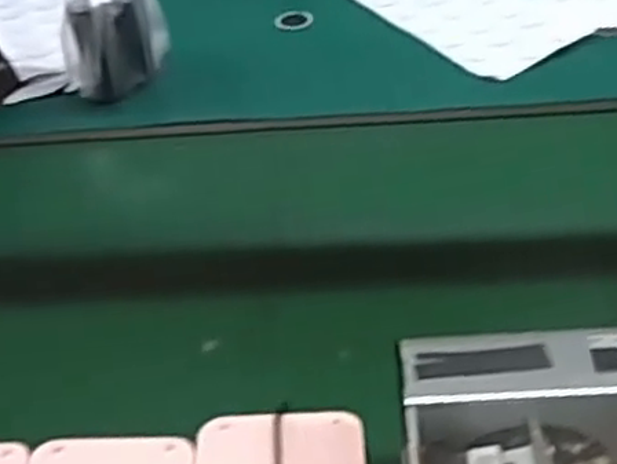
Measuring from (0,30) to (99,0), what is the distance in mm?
239

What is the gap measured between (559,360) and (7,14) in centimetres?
85.6

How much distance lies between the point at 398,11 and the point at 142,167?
34.3 cm

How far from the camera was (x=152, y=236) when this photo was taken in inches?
39.35

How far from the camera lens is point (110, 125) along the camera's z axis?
94.3cm

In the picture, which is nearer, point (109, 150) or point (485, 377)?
point (485, 377)

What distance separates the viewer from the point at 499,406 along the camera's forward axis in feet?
1.454

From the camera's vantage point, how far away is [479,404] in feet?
1.453

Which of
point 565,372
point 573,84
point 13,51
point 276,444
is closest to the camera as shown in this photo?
point 565,372

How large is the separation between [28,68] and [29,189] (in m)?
0.131

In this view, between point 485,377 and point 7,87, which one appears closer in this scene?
point 485,377

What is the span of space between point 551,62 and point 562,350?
532mm

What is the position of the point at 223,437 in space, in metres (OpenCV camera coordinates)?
(-0.050, 0.122, 0.556)

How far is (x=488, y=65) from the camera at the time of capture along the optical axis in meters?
0.934

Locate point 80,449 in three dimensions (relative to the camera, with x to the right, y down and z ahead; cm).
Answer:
(-13.6, 13.0, 56.0)

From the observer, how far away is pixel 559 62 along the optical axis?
0.919 meters

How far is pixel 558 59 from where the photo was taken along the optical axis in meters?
0.920

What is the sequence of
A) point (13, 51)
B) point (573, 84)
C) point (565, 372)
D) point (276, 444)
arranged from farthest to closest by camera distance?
point (13, 51) → point (573, 84) → point (276, 444) → point (565, 372)

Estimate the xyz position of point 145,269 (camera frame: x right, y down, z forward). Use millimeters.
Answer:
(-113, 26, 646)

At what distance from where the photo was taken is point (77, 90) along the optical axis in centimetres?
92.3

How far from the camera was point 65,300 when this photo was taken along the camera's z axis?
24.46 inches

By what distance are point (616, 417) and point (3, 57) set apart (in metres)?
0.781
